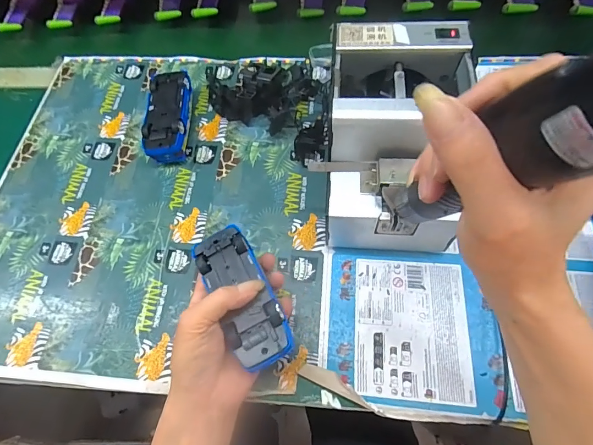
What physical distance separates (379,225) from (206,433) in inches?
9.04

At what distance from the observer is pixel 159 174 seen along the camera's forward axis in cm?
46.1

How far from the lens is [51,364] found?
369 mm

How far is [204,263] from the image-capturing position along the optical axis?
33.7 cm

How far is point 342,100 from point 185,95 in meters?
0.254

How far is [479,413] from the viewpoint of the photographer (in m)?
0.326

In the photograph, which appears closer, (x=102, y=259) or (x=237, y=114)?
(x=102, y=259)

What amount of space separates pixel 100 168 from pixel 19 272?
0.154 meters

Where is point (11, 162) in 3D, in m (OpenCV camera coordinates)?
(-0.385, -0.081, 0.483)

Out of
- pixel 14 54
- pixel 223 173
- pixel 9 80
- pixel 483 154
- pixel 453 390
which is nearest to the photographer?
pixel 483 154

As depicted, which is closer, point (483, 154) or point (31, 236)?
point (483, 154)

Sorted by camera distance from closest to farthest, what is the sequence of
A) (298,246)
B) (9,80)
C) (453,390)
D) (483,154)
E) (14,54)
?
(483,154) → (453,390) → (298,246) → (9,80) → (14,54)

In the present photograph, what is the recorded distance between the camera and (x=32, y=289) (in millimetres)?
406

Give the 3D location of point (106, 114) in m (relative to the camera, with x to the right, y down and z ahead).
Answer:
(-0.271, -0.155, 0.510)

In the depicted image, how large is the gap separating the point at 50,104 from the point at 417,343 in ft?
1.929

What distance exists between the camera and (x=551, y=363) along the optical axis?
0.205 meters

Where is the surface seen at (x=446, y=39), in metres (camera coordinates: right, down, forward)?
(0.136, -0.166, 0.325)

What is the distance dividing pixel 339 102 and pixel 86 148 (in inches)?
14.57

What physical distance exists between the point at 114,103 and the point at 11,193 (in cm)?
17.9

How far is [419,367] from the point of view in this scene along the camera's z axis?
34.5cm

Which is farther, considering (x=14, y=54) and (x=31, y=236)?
(x=14, y=54)

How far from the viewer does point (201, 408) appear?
0.940 feet

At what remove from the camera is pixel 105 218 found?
1.440 feet
